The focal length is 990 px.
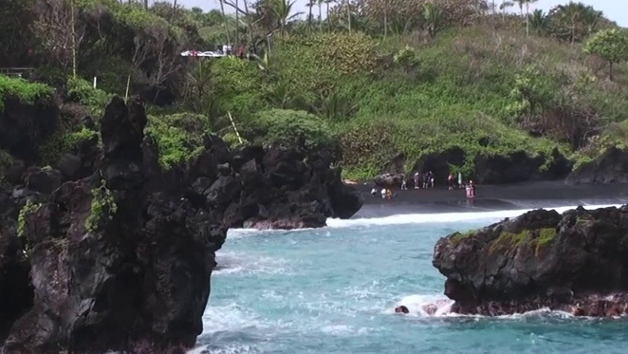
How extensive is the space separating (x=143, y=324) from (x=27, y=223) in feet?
13.0

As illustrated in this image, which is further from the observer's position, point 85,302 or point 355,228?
point 355,228

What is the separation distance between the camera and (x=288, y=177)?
5313 centimetres

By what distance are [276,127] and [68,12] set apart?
54.7 feet

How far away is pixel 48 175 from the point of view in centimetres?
3137

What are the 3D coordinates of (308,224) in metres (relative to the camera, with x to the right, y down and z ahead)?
(-0.27, 2.47, 51.16)

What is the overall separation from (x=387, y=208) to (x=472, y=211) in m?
5.20

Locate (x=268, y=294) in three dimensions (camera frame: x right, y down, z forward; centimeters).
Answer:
(-149, 389, 3246)

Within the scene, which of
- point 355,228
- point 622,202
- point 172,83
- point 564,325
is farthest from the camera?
point 172,83

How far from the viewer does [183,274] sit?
23.8 meters

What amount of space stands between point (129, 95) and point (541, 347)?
47.7m

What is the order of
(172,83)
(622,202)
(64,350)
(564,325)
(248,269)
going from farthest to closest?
1. (172,83)
2. (622,202)
3. (248,269)
4. (564,325)
5. (64,350)

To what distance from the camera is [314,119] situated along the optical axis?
77180mm

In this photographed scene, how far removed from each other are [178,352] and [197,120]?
4162 cm

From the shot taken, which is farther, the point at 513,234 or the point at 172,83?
the point at 172,83

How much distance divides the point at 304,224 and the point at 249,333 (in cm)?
2441

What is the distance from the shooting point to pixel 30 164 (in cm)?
5191

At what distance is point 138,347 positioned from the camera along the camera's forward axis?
912 inches

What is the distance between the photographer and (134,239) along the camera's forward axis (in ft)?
78.6

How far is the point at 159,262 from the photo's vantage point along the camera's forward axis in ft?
78.4

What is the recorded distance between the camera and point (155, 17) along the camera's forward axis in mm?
74516

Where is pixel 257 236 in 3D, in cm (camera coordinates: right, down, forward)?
(-276, 293, 4819)

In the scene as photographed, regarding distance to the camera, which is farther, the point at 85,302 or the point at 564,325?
the point at 564,325
